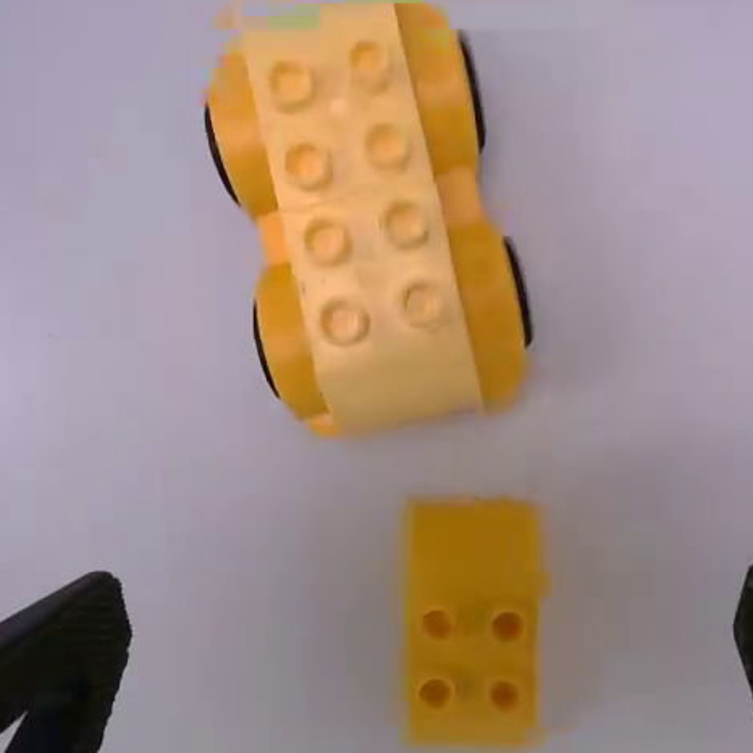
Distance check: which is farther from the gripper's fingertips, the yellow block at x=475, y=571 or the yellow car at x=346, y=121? The yellow car.
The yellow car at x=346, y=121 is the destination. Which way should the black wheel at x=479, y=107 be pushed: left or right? Left.
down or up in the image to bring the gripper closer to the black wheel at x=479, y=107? Up.
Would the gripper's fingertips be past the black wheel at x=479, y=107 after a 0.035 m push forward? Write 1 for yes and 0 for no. 0
